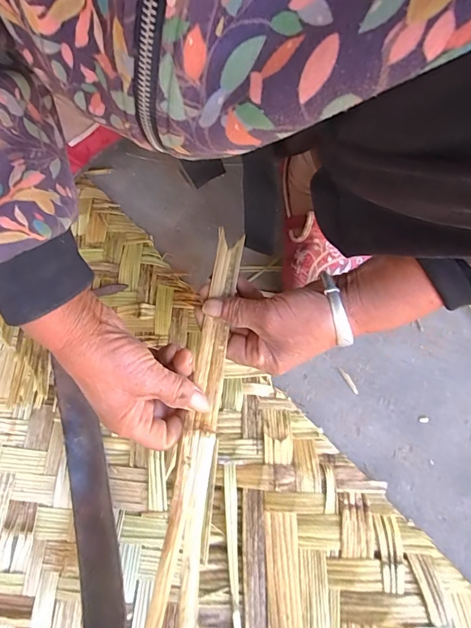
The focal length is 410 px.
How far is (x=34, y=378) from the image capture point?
39.0 cm

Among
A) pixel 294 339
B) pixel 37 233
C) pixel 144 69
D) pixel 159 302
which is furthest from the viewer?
pixel 159 302

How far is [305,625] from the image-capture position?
357 millimetres

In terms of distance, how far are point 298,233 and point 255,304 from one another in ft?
0.43

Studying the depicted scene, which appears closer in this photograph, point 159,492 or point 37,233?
point 37,233

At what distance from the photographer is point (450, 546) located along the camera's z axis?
0.40 meters

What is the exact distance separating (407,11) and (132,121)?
0.12m

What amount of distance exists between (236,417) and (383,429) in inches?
5.76

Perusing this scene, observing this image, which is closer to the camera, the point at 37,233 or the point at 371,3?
the point at 371,3

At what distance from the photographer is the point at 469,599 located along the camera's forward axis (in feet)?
1.21

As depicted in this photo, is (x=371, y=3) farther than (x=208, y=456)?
No

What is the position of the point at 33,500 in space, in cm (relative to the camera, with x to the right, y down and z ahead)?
(-19.5, 17.6, 38.4)

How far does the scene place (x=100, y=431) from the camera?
39.6 centimetres

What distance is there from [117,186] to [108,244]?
87mm

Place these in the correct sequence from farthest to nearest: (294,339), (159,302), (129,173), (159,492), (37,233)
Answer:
(129,173) → (159,302) → (159,492) → (294,339) → (37,233)

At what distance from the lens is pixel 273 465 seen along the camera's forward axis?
387 mm

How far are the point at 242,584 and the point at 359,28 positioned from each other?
1.315 feet

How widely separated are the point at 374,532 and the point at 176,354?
0.23 meters

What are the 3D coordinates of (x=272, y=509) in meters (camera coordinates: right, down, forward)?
(0.029, 0.171, 0.379)

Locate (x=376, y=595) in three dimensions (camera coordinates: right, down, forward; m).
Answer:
(0.112, 0.227, 0.362)

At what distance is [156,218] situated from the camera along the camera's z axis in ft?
1.58

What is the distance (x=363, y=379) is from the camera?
1.432ft

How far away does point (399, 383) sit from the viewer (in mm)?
437
